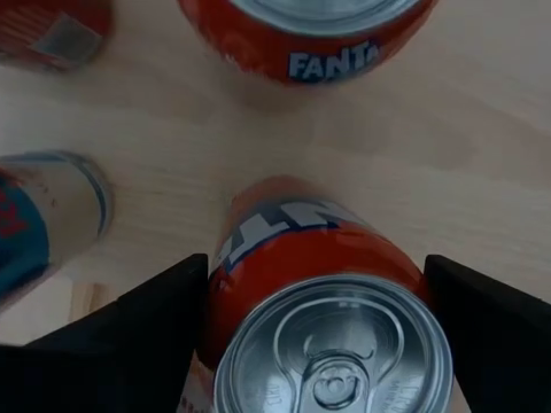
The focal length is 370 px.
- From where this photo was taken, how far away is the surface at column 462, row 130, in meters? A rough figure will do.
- 0.20 meters.
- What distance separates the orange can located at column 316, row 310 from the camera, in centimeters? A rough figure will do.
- Maybe 8 centimeters.
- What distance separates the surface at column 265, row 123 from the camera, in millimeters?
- It's about 189 millimeters away.
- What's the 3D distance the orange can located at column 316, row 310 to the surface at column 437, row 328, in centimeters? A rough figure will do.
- 3 centimeters or so.
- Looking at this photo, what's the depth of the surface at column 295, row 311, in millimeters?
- It's roughly 79 millimeters from the lens.
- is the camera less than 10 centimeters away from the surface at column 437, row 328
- Yes.
